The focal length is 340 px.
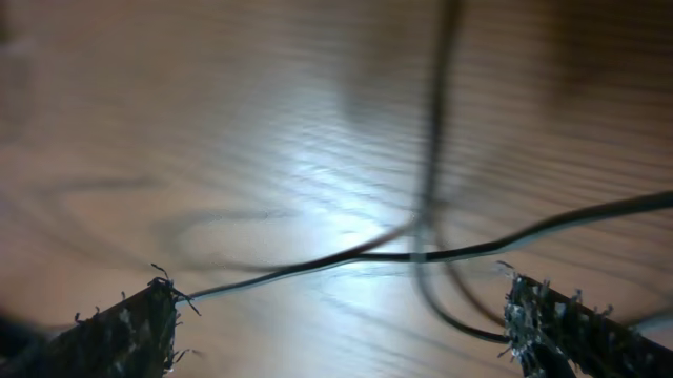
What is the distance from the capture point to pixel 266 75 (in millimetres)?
155

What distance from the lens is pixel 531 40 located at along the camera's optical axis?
0.124 m

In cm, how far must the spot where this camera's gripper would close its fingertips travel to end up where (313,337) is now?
14.1

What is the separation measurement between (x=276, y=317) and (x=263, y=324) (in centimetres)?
1.4

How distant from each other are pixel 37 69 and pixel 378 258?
0.702 ft

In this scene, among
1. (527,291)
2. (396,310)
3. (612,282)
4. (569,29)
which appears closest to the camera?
(527,291)

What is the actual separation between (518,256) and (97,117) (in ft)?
0.768

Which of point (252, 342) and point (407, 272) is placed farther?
point (252, 342)

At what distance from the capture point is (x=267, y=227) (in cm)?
19.2

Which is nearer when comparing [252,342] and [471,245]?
[471,245]

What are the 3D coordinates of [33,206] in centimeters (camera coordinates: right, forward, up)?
(-21.1, 23.8, -1.3)

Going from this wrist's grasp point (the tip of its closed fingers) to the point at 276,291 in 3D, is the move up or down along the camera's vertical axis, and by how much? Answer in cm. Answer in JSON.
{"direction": "down", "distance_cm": 3.0}

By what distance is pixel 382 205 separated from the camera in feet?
0.551

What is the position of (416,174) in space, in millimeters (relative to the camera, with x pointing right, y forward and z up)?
(38, 157, 6)

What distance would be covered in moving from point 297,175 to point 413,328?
0.111 m

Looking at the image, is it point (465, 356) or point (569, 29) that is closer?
point (569, 29)

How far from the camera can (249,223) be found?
194mm

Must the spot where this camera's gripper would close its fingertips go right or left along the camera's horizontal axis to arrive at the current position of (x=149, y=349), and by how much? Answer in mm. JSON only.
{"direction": "left", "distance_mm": 46}

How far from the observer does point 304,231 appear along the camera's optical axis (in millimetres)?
186

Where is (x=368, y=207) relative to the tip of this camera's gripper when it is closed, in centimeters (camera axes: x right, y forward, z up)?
(1.8, 7.6, 2.5)

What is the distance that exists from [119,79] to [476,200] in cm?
18.8

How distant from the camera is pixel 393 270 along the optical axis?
0.598 feet

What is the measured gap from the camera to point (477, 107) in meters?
0.139

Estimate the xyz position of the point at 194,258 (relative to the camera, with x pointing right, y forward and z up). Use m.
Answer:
(-0.089, 0.218, -0.046)

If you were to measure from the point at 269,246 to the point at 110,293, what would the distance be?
15.3cm

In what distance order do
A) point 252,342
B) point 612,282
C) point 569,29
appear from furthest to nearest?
point 252,342
point 612,282
point 569,29

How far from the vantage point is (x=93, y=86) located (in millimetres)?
182
